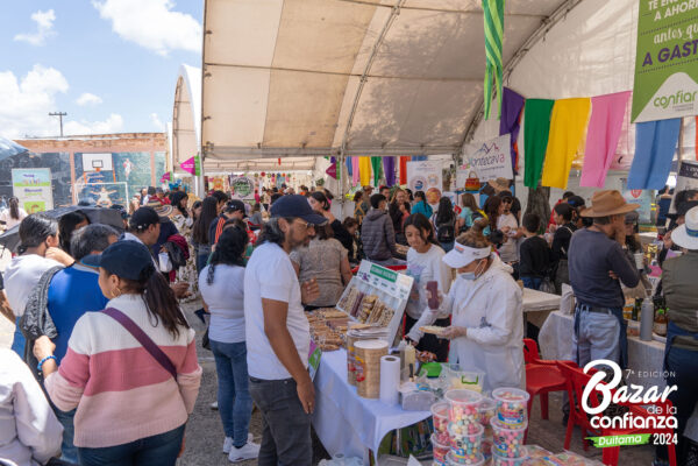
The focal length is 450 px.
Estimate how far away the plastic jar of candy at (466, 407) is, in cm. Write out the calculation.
Edge pixels: (444, 398), (483, 398)
Physical size ≈ 16.0 cm
Size in pixels = 483 - 444 = 39 px
Distance = focal length * physical size / size in pixels = 450 * 16.0 / 39 = 184.6 cm
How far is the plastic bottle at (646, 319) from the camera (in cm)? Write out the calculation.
Edge pixels: (647, 298), (645, 340)
Physical size ≈ 34.8 cm
Size in pixels = sqrt((647 - 645)^2 + (340 - 298)^2) = 42 px
Distance = focal length * physical size / size in pixels = 450 * 34.8 / 42 = 372.9 cm
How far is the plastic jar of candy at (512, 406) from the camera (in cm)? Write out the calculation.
Edge pixels: (510, 387), (510, 428)
Physical size ≈ 17.0 cm
Size in pixels = 428 - 387 = 41 px
Distance = focal length * physical size / size in pixels = 450 * 17.0 / 41 = 186.6 cm
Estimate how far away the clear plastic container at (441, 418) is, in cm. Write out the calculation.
Edge pixels: (441, 400), (441, 432)
Physical size ≈ 14.2 cm
Size in pixels = 432 - 400 = 32 px
Distance = focal length * physical size / size in pixels = 450 * 14.2 / 32 = 199.7 cm
